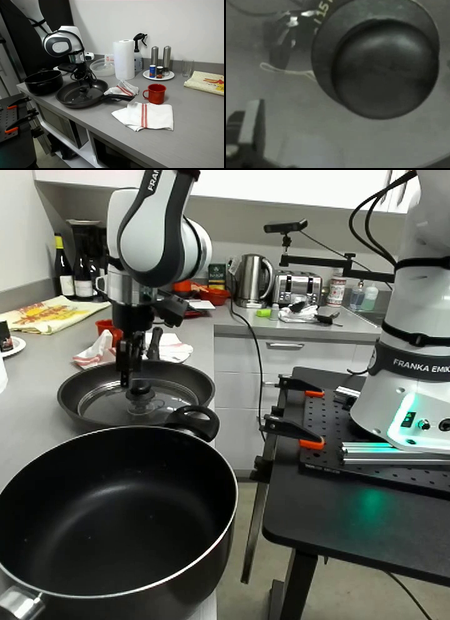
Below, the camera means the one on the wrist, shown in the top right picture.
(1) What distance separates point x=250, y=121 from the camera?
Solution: The camera is 13.3cm from point x=250, y=121.
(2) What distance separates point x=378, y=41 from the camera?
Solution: The camera is 16.1cm from point x=378, y=41.
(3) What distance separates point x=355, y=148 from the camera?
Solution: The camera is 24.5cm from point x=355, y=148.
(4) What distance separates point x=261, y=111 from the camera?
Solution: The camera is 14.3cm from point x=261, y=111.
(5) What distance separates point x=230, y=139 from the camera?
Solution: The camera is 12.2cm from point x=230, y=139.
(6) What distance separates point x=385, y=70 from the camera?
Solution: The camera is 16.4cm from point x=385, y=70.
